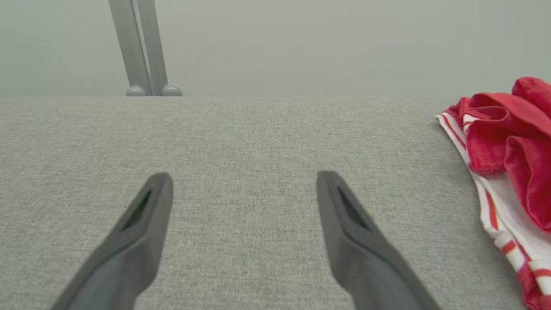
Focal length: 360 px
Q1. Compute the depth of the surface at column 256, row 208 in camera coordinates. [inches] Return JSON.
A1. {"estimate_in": 8.7}

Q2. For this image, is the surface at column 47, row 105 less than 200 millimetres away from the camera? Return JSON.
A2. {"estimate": false}

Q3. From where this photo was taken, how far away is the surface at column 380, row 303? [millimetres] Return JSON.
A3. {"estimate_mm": 72}

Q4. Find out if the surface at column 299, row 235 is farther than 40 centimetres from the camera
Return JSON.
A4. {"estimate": false}

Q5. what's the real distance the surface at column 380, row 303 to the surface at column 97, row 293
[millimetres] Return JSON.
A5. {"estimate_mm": 54}

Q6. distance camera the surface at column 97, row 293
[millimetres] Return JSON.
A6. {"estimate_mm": 64}

